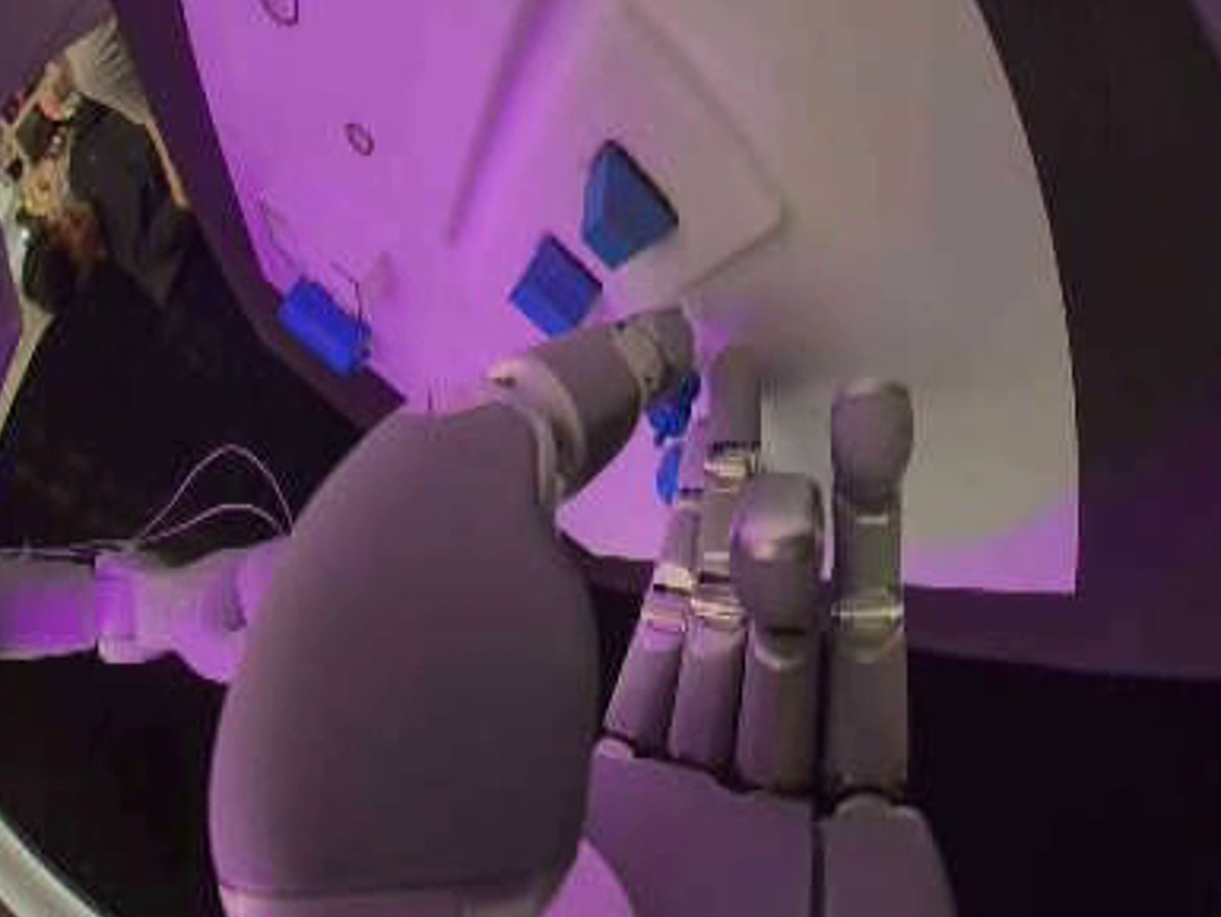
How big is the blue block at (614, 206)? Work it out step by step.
Real size ≈ 1.8 cm
Edge pixels: (590, 179), (649, 246)
Size in the image = √((649 - 590)² + (246 - 179)²) = 89 px
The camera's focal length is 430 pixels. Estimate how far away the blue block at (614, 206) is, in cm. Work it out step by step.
Distance = focal length × real size / size in the image = 430 × 1.8 / 89 = 8.7 cm
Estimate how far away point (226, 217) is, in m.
0.25
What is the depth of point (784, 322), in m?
0.11
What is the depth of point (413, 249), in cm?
16.5
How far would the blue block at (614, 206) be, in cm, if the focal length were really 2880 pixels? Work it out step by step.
Distance = focal length × real size / size in the image = 2880 × 1.8 / 89 = 58.2 cm
